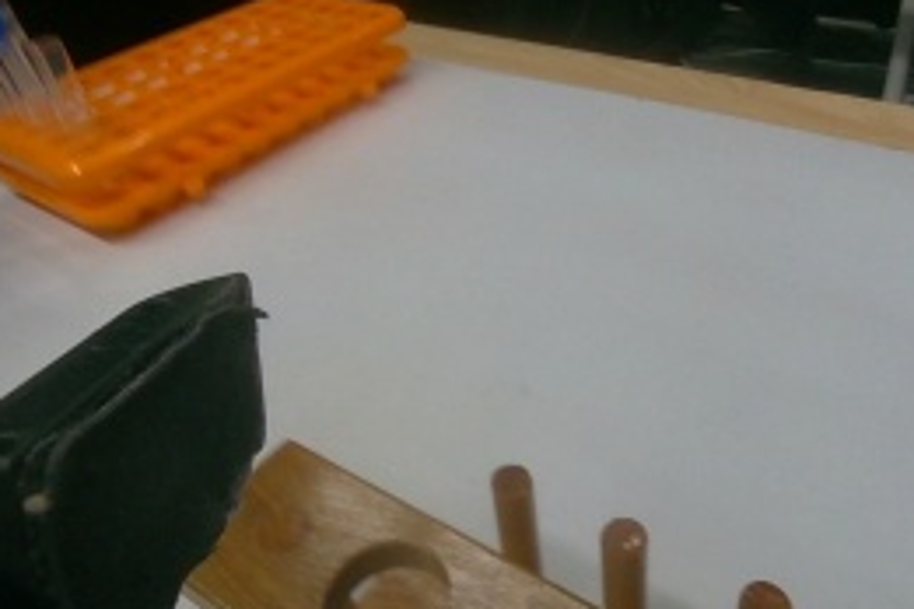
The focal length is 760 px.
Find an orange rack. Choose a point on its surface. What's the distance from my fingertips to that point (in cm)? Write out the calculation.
Where the fingertips would meet: pixel (612, 305), depth ~ 11.2 cm
Orange rack: pixel (222, 89), depth ~ 42.6 cm
Forward = object depth - fingertip depth = 42.6 - 11.2 = 31.4 cm
Right of the fingertips ~ -19.4 cm
Down from the fingertips ~ -10.3 cm
Distance = sqrt(forward**2 + right**2 + down**2) = sqrt(31.4**2 + (-19.4)**2 + (-10.3)**2) = 38.3 cm
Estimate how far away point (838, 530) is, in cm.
23.4
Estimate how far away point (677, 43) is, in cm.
201.0
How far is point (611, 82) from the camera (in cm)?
54.4
